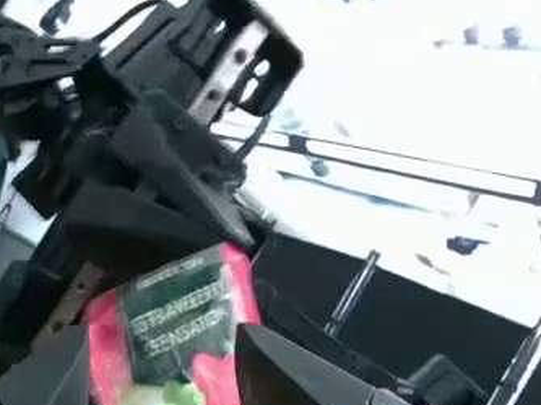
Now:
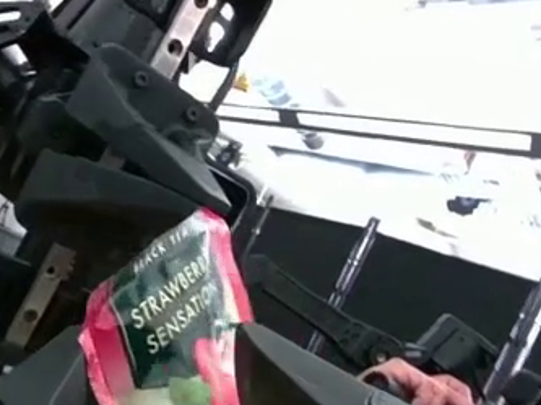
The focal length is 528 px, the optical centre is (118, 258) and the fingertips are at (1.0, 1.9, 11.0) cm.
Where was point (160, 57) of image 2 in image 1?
[198, 104]
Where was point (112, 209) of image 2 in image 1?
[144, 236]
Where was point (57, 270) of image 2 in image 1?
[86, 286]
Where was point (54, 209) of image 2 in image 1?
[92, 231]
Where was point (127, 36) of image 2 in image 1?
[171, 83]
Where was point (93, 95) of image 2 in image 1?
[137, 134]
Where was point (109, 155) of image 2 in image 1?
[145, 188]
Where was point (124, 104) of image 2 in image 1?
[164, 146]
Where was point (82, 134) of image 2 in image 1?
[122, 166]
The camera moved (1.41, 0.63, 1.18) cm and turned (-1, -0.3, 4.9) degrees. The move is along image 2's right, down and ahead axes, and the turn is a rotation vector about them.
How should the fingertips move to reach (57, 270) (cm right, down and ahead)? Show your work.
In image 1: (86, 286)
Lens distortion: small
Without the rotation = (86, 286) rotated by (1, 0.3, -4.9) degrees = (91, 279)
Shift in x = 91 - 57 = 34 px
Pixels from centre = 91 - 118 = -27 px
Depth = (focal length * move right - pixels from centre * move ahead) / shift = (528 * 1.41 - (-27) * 1.18) / 34 = (744.48 - (-31.86)) / 34 = 776.34 / 34 = 22.8 cm
Right of the camera = (x - centre x) * depth / focal length = (57 - 118) * 22.8 / 528 = -2.6 cm
Down from the camera = (y - centre y) * depth / focal length = (270 - 258) * 22.8 / 528 = 0.5 cm
Offset = (right, down, depth) - fingertips = (-2.6, 0.5, 22.8) - (1.0, 1.9, 11.0) = (-3.6, -1.4, 11.8) cm
Between the fingers? no
